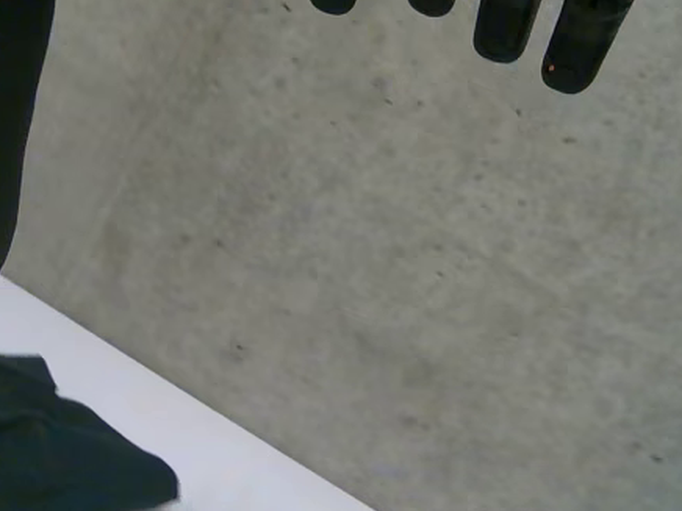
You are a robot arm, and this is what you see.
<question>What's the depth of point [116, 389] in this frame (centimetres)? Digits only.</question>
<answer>63.7</answer>
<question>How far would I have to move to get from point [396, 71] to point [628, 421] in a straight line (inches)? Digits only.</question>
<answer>17.0</answer>
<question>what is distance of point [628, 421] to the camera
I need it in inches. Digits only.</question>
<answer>25.6</answer>
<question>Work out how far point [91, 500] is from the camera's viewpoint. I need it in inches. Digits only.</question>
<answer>17.1</answer>
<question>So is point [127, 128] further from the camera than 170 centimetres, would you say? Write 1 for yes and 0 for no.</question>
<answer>0</answer>
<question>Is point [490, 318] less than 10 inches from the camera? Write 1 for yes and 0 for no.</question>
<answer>0</answer>
